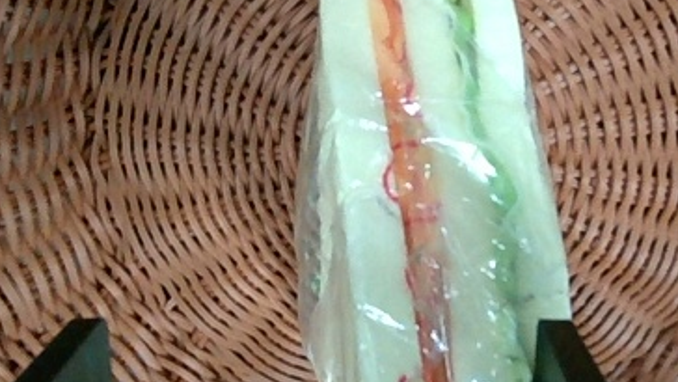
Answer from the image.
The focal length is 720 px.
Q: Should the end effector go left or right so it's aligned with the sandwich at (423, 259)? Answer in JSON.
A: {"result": "right"}
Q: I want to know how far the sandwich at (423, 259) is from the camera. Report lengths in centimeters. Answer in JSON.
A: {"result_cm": 14.9}
